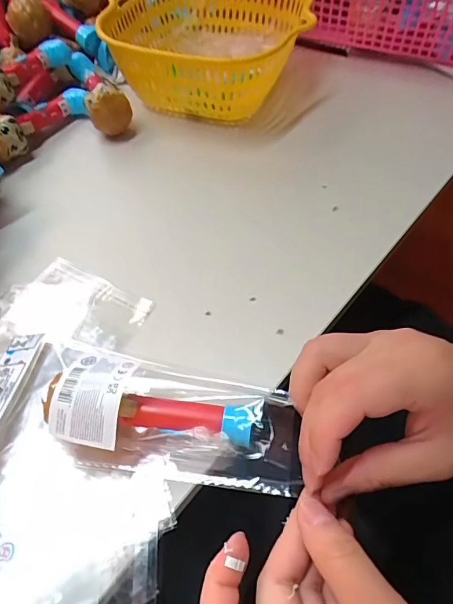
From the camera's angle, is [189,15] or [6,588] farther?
[189,15]

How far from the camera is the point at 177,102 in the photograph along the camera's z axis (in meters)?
0.458

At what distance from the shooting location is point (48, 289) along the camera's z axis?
33.9 cm

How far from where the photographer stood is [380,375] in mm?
199

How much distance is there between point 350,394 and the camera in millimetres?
192

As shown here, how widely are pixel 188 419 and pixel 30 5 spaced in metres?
0.475

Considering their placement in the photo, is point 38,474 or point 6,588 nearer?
point 6,588

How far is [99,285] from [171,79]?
0.222 m

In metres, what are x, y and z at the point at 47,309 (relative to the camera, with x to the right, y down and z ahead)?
(-0.136, 0.006, 0.328)

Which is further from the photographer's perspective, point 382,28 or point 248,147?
point 382,28

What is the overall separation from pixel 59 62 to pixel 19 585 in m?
0.493

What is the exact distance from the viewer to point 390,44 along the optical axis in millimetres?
523

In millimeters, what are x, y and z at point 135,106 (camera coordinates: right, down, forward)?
(-99, -212, 477)

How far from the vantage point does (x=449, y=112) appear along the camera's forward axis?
50.1 cm

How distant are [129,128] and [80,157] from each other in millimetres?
63

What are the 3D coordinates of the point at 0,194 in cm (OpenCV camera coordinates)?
(-21.3, -10.1, 41.0)

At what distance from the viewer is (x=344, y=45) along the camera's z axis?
554mm

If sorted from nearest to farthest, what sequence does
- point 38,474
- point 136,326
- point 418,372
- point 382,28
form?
point 418,372, point 38,474, point 136,326, point 382,28

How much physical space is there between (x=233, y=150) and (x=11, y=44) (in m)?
0.277

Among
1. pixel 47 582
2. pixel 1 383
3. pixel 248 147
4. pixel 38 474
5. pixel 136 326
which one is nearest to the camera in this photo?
pixel 47 582

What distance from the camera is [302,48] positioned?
0.561m

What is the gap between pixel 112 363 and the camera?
0.254 m
